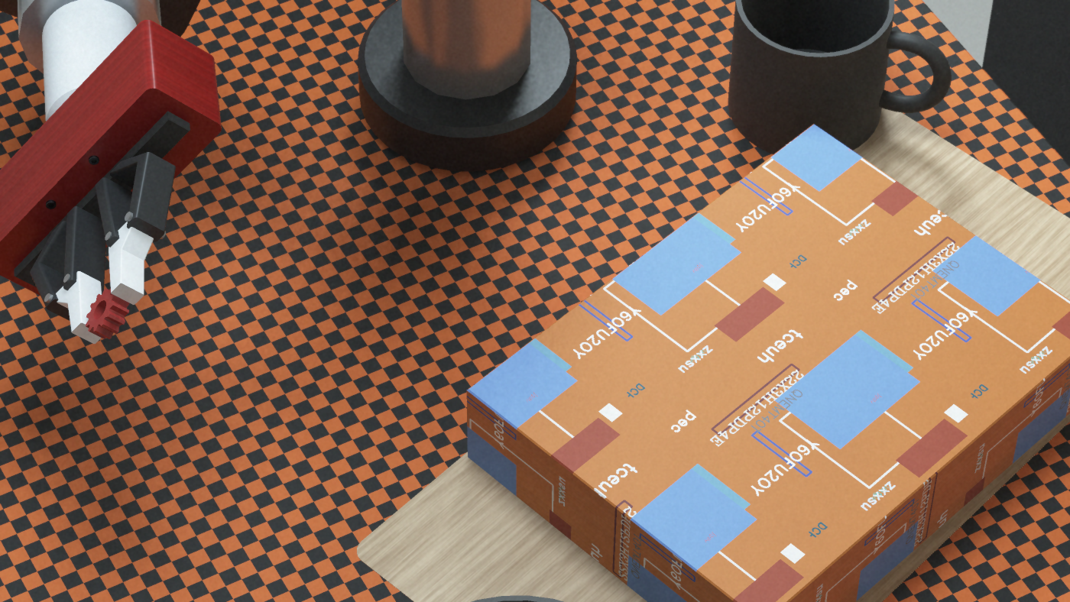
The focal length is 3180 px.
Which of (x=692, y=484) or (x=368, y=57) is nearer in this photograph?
(x=692, y=484)

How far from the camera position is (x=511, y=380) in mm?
1589

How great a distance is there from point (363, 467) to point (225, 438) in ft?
0.241

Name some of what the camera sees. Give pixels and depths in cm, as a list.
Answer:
- gear [106, 315]: 145.1 cm

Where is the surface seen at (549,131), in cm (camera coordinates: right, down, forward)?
(0.8, -9.4, 175.8)

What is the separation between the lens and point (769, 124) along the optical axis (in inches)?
68.99

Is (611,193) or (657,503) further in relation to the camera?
(611,193)

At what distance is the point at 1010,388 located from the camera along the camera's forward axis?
1.588 meters

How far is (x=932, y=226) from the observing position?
1658 mm

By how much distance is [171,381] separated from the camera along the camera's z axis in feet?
5.446

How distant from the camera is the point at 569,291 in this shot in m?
1.702

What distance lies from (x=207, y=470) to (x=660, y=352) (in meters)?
0.239

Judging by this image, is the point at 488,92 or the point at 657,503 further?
the point at 488,92

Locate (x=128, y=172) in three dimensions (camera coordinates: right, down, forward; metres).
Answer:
(-0.191, -0.060, 1.496)

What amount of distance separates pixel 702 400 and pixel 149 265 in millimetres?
326

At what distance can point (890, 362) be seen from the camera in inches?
62.93

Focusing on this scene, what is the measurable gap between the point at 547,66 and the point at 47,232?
13.72 inches

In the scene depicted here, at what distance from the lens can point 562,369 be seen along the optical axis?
1.594 meters
